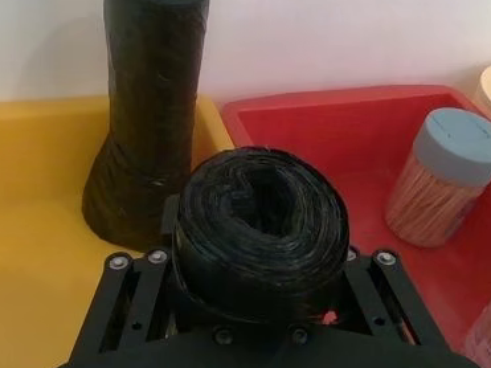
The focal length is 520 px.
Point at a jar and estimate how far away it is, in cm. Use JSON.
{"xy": [461, 148], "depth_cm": 31.1}
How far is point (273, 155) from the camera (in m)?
0.150
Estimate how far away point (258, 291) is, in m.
0.123
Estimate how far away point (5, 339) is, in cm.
26.9
